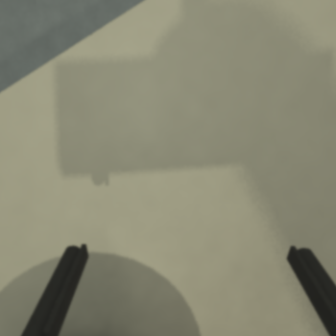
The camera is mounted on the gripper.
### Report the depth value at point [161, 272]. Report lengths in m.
around 0.175 meters

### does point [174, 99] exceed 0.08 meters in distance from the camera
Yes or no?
yes

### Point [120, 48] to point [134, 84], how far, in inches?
around 1.1 inches

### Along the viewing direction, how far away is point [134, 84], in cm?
around 16.8 centimeters

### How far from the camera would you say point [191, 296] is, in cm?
around 17.8 centimeters

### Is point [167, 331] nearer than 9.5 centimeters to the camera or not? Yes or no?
no

